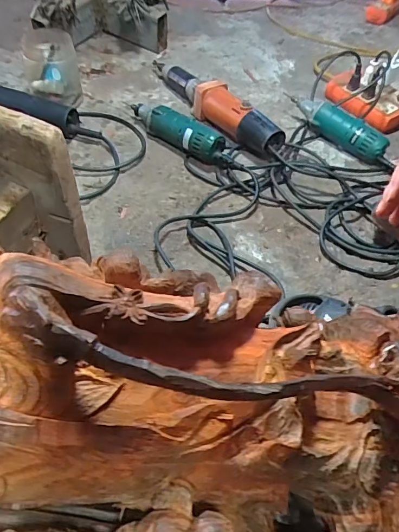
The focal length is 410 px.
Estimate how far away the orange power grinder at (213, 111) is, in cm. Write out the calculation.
Opposite edges: (153, 63), (283, 145)
Physical span ≈ 30.6 cm
Apparent span = √((283 − 153)² + (145 − 63)²) = 154 px
Depth = focal length × physical span ÷ apparent span = 410 × 30.6 ÷ 154 = 81.5 cm
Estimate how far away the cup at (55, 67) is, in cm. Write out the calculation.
Opposite edges: (44, 28), (56, 102)
Physical span ≈ 14.4 cm
Apparent span = √((56 − 44)² + (102 − 28)²) = 75 px
Depth = focal length × physical span ÷ apparent span = 410 × 14.4 ÷ 75 = 78.7 cm
